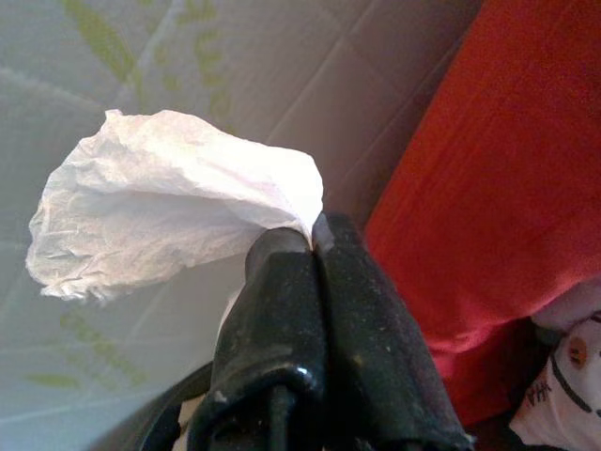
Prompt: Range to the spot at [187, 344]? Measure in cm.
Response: Approximately 41.3 centimetres

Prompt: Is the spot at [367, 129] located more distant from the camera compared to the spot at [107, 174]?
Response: Yes

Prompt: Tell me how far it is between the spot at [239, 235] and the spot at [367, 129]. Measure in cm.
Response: Approximately 22.5 centimetres

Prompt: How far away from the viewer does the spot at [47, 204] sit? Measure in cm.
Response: Approximately 9.8 centimetres

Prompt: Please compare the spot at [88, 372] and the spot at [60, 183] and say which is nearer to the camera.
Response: The spot at [60, 183]

